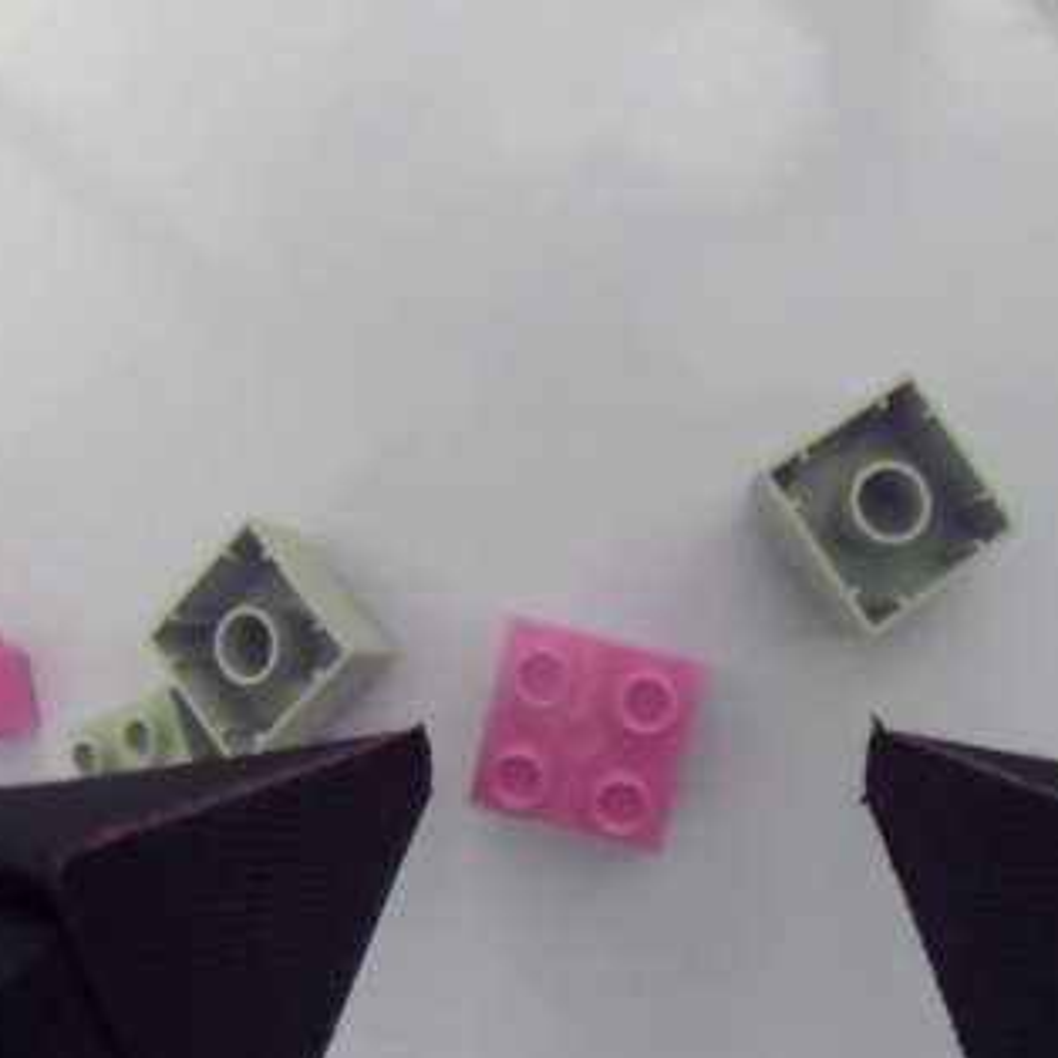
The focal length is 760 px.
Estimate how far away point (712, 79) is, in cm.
15.0
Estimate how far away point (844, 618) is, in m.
0.121
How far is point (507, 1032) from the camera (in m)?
0.126
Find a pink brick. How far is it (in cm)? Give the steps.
Pixel: (591, 695)
Endpoints: (491, 711), (681, 758)
Apparent span = √((681 - 491)² + (758 - 711)²) = 196 px
Physical span ≈ 3.0 cm
Depth = focal length × physical span / apparent span = 760 × 3.0 / 196 = 11.6 cm
